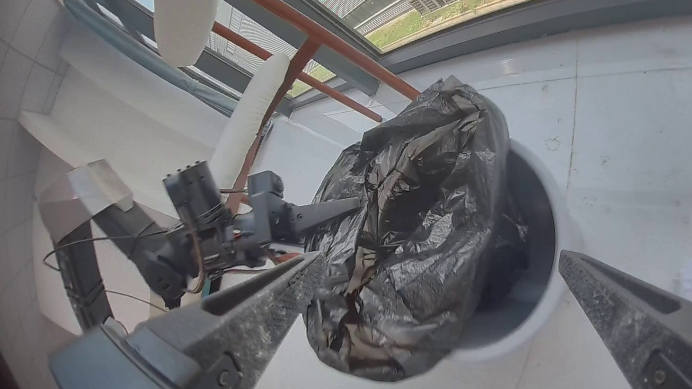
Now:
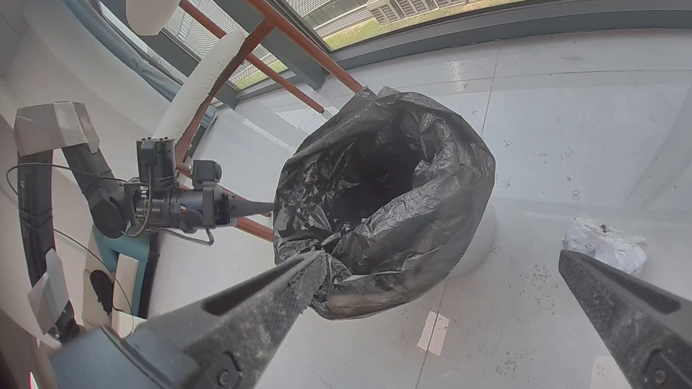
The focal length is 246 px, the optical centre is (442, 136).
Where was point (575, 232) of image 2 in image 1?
[690, 272]
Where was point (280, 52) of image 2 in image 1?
[329, 62]
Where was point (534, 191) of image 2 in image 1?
[638, 218]
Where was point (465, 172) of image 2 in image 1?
moved
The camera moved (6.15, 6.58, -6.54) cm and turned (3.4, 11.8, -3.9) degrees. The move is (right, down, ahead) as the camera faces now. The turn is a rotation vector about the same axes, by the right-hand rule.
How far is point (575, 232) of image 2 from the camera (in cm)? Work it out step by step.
Same point in image 1: (690, 272)
Lens distortion: too large to triangulate
Depth by eye ≈ 31.6 cm
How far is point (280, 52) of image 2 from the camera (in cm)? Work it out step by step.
Same point in image 1: (329, 62)
Lens distortion: too large to triangulate
Depth by eye ≈ 86.1 cm
